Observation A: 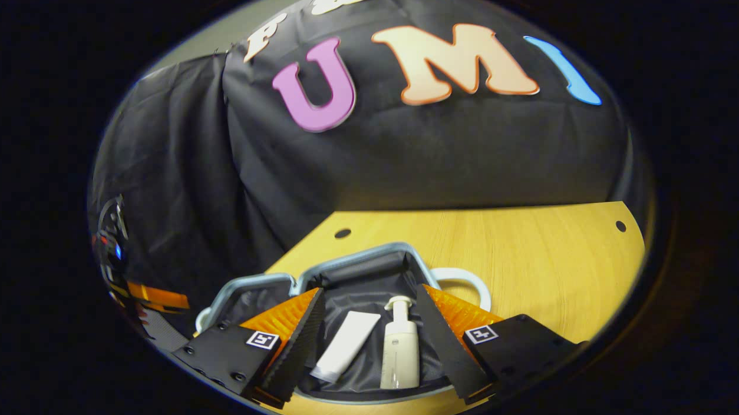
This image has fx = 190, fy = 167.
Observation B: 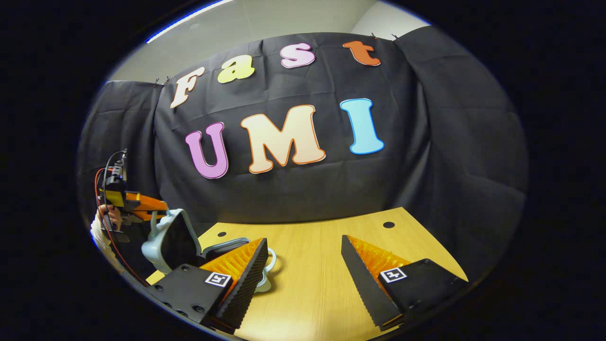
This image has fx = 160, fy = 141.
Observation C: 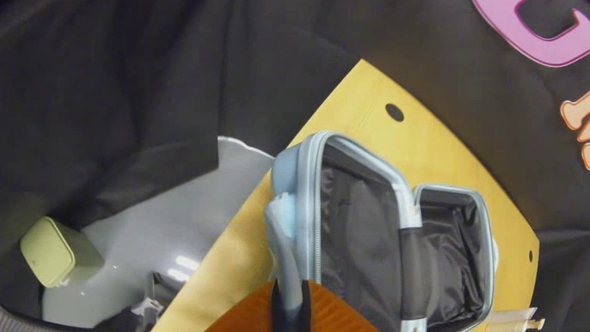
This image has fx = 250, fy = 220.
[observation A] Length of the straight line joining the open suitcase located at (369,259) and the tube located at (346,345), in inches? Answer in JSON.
{"result_in": 7.3}
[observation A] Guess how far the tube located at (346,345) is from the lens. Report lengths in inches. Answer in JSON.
{"result_in": 8.4}
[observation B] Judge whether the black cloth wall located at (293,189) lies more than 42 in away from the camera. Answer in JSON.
{"result": false}
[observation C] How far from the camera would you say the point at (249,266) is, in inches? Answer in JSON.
{"result_in": 10.4}
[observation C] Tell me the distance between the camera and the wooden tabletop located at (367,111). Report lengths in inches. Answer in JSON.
{"result_in": 19.7}
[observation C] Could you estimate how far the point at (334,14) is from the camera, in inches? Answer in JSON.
{"result_in": 19.9}
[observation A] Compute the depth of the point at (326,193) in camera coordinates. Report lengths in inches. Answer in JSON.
{"result_in": 26.8}
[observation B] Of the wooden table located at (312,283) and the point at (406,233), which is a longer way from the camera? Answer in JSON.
{"result": "point at (406,233)"}
